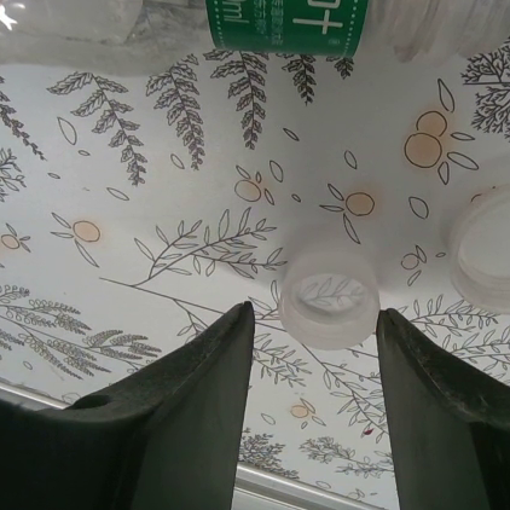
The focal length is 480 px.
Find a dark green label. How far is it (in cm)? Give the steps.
Location: (266, 9)
Endpoints: (208, 11), (365, 11)
Size in the image = 365 - 208 = 157 px
Physical size ~ 2.7 cm
Depth = focal length * physical size / size in the image = 480 * 2.7 / 157 = 8.3 cm
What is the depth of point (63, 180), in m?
0.145
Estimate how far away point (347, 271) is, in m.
0.155
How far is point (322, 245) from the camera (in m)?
0.153
